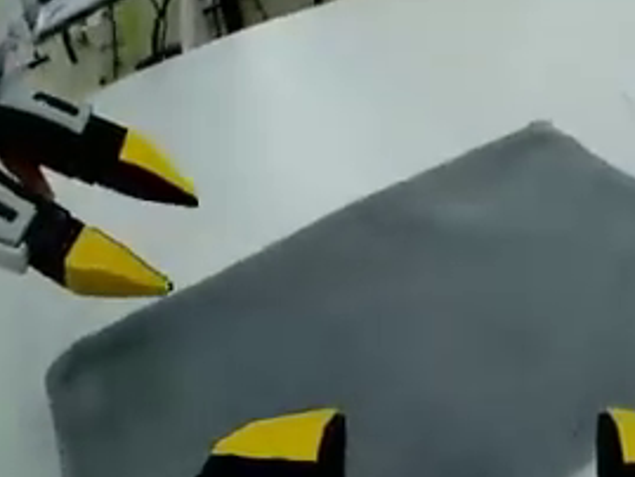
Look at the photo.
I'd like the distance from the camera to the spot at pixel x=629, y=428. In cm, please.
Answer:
8 centimetres.
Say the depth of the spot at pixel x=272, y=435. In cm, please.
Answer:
10 centimetres.
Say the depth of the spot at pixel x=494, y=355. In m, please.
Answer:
0.22 metres.
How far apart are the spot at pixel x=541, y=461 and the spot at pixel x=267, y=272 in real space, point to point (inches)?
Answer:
7 inches.
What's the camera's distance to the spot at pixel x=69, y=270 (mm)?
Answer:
187 millimetres.
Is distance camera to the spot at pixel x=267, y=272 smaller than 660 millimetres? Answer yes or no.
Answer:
Yes.
